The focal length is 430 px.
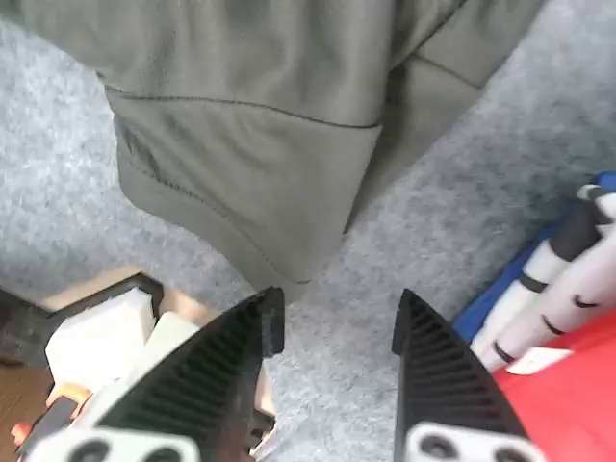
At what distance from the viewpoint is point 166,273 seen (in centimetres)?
21.6

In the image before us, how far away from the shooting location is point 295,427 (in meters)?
0.265

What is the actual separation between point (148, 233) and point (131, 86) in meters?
0.067

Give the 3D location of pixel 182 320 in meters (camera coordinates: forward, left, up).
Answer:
(0.214, 0.066, -0.044)

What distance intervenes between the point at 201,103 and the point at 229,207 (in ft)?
0.154

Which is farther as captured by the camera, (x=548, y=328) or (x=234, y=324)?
(x=548, y=328)

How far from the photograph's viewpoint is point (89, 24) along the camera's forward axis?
0.544 feet

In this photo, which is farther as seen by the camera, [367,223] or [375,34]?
[367,223]

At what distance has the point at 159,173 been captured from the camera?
7.61 inches

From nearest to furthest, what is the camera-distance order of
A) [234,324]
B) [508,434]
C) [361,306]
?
[508,434] < [234,324] < [361,306]

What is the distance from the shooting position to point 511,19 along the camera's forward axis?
160mm

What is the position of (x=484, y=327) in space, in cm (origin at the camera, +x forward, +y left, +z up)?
(18.8, -7.2, -4.2)

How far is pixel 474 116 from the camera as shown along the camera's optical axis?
176 millimetres

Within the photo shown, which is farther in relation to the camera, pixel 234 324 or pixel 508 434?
pixel 234 324

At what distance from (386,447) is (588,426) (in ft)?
0.480

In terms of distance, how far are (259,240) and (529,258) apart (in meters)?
0.117

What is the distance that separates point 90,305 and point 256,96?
13.8cm

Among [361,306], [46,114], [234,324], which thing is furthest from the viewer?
[361,306]

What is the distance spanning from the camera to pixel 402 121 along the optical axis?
17.8cm

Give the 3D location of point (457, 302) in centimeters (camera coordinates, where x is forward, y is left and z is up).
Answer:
(21.9, -7.1, -3.6)

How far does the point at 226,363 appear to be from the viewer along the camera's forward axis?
0.099 meters

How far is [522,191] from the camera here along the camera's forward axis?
19.0 centimetres

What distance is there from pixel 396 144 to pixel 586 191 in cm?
7.2
